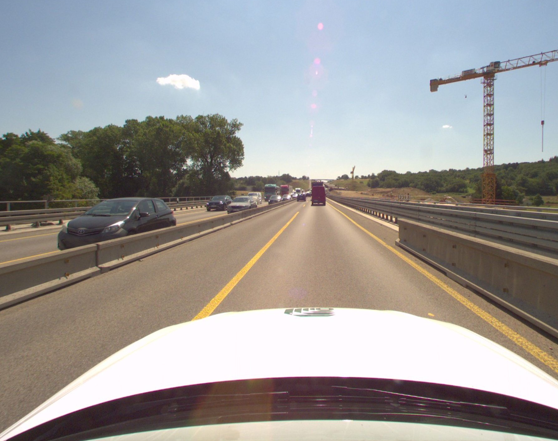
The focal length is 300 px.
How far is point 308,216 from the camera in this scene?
21252 millimetres

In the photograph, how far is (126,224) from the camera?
29.1 feet

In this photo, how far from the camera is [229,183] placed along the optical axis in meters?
78.8

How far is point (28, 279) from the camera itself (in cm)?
503

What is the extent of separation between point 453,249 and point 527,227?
138 cm

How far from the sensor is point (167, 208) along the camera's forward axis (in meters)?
11.4

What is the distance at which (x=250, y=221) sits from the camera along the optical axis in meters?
18.0

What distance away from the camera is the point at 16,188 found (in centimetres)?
5913

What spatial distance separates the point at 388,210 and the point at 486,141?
76367 millimetres

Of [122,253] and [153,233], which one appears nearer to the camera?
[122,253]

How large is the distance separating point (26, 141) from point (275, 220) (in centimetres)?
7572

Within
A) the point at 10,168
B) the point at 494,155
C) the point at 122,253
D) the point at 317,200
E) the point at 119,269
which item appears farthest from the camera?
the point at 494,155

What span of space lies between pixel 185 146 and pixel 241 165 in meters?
14.0

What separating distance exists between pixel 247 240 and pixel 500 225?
7213 mm

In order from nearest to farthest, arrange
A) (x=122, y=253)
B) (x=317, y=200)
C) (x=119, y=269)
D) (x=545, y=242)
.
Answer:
1. (x=545, y=242)
2. (x=119, y=269)
3. (x=122, y=253)
4. (x=317, y=200)

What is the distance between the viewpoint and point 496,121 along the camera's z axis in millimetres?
69714

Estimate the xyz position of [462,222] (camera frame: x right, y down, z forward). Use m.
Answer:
(5.03, 0.08, 7.87)

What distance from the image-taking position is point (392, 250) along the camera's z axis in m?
8.10

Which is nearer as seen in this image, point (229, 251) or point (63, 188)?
point (229, 251)

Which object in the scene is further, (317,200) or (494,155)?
(494,155)

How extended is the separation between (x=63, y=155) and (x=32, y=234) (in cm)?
6094

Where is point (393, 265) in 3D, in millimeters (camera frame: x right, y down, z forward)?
(2485, 947, 6435)

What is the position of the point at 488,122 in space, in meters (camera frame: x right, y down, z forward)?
(53.44, -24.33, 70.53)
